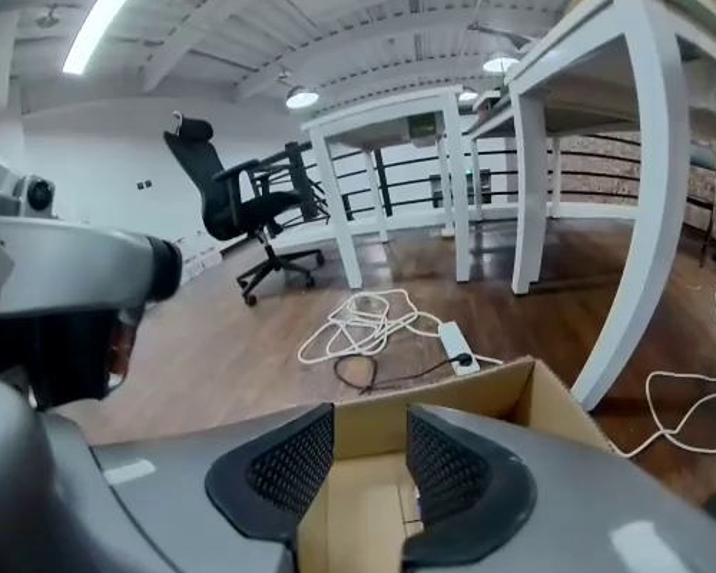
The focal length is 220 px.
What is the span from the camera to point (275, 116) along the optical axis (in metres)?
4.244

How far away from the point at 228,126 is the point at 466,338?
4.821 m

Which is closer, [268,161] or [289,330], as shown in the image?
[289,330]

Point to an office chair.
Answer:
(242, 202)

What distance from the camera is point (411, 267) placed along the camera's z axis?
1.152 metres

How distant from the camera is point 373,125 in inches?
28.29

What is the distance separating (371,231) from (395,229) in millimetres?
263

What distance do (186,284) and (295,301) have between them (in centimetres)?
211.6

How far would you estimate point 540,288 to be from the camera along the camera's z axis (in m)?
0.704

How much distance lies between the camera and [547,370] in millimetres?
237

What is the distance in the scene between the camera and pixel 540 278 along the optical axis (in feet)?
2.494

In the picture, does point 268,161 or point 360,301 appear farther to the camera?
point 268,161

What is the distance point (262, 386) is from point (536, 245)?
1053 millimetres

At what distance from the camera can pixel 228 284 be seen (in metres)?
1.738

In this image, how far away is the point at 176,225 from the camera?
7.666ft

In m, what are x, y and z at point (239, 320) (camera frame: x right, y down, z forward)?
(-0.643, 0.177, 1.084)

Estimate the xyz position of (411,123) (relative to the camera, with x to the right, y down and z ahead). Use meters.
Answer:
(0.210, -0.663, 0.749)

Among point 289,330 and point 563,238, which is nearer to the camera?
point 289,330
